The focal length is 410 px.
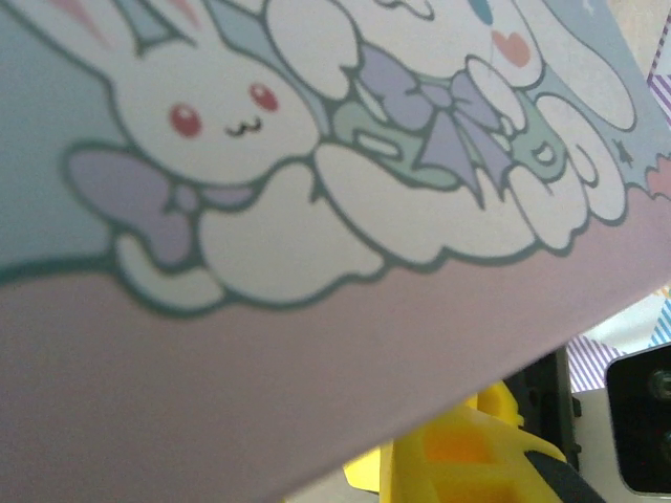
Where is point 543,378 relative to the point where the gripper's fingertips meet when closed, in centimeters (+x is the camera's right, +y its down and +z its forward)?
(8.6, 1.6, 7.2)

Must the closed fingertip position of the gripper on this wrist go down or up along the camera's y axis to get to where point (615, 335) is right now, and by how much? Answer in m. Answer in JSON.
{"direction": "down", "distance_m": 0.079}

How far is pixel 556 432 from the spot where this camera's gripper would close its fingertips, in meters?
0.123

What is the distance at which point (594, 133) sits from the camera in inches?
3.06

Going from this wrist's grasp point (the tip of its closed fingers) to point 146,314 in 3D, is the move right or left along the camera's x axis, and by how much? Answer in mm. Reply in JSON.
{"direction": "left", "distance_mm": 19}

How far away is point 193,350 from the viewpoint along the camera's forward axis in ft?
0.134

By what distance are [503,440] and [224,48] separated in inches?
2.76

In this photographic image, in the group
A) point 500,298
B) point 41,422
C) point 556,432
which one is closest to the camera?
point 41,422

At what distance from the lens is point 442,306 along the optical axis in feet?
0.175

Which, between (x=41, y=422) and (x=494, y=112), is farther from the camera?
(x=494, y=112)

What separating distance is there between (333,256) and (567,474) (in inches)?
1.83

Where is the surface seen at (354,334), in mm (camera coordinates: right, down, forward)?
(3, 9, 48)

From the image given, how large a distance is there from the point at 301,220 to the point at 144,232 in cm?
1.7

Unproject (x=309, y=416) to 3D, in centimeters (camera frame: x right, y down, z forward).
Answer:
(-0.2, 1.7, 4.3)

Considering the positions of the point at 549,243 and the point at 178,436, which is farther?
the point at 549,243

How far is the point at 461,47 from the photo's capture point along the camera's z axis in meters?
0.068

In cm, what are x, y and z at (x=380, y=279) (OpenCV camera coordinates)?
(0.6, 0.3, 5.1)

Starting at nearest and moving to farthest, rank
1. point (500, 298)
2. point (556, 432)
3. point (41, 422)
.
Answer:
point (41, 422) → point (500, 298) → point (556, 432)

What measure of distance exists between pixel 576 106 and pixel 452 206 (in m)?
0.042

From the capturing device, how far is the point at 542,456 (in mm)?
61

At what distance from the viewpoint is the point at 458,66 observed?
0.067 meters

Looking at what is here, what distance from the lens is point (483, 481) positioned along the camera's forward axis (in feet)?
0.184

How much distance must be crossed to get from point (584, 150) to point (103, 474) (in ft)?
0.284

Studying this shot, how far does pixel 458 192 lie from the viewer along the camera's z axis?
0.060 meters

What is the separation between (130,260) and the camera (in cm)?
4.1

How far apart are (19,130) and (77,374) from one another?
24 mm
